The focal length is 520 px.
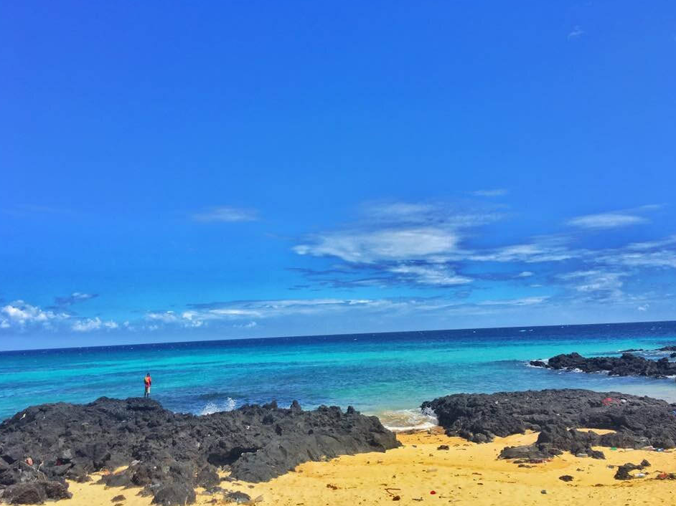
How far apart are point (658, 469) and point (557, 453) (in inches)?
103

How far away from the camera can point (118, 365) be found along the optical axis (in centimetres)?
7654

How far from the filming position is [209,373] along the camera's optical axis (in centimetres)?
5303

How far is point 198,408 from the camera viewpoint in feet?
96.3

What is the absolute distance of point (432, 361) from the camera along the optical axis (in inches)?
2240

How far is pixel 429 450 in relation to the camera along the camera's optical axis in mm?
17502

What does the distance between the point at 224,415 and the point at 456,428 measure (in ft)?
30.7

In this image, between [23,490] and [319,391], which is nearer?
[23,490]

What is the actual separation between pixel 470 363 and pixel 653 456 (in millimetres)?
37494

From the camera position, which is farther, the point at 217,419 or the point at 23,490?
the point at 217,419

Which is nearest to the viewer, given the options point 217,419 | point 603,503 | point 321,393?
point 603,503

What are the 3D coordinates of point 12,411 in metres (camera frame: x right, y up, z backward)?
(-19.05, -9.33, -30.39)

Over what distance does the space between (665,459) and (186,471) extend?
1335 centimetres

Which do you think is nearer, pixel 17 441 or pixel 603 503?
pixel 603 503

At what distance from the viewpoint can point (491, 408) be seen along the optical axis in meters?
21.3

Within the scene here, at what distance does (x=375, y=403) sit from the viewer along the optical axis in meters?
27.7

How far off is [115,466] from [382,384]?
23421mm

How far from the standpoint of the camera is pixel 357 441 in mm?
17740

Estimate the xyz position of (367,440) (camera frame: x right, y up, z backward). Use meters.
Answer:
(1.00, -6.45, -17.87)

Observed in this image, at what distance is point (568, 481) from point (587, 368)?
36154 mm

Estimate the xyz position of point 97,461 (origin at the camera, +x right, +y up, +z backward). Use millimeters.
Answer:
(-6936, -6040, -14972)

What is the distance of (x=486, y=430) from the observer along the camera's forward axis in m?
19.4

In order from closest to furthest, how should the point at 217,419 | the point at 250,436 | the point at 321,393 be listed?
the point at 250,436 → the point at 217,419 → the point at 321,393
